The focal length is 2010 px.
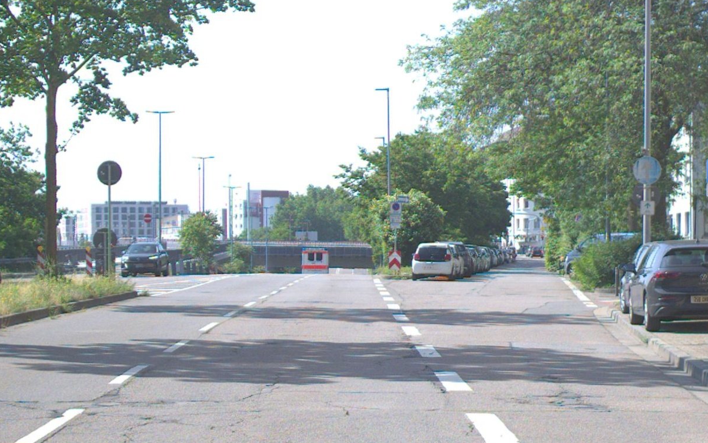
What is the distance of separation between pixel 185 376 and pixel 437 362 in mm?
4606

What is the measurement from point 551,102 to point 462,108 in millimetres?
5091

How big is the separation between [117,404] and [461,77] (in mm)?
46085

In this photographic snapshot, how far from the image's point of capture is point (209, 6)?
45.2 meters

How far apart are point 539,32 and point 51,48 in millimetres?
23870

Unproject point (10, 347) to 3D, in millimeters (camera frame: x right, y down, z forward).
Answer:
(-4401, 1604, 25983)

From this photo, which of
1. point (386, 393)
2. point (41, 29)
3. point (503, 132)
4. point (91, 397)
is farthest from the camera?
point (503, 132)

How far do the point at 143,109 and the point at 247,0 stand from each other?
3.39m

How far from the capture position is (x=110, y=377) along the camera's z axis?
21.0m

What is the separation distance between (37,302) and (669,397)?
17.4 meters

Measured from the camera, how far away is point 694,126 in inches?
2278

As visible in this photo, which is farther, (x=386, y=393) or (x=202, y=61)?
(x=202, y=61)

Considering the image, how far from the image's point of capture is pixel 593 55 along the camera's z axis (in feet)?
195

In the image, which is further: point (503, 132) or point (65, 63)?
point (503, 132)

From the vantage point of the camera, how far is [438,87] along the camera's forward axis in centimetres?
6507

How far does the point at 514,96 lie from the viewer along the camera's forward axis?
200 ft

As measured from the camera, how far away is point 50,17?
4525cm

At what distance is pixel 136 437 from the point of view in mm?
15300

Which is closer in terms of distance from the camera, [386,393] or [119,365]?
[386,393]

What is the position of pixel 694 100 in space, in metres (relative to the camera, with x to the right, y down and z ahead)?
(9.80, -3.46, 57.78)

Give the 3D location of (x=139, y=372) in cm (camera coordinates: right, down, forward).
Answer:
(-232, 162, 2183)

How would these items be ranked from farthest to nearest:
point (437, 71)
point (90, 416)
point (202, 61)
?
point (437, 71) → point (202, 61) → point (90, 416)

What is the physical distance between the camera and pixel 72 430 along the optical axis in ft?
50.8
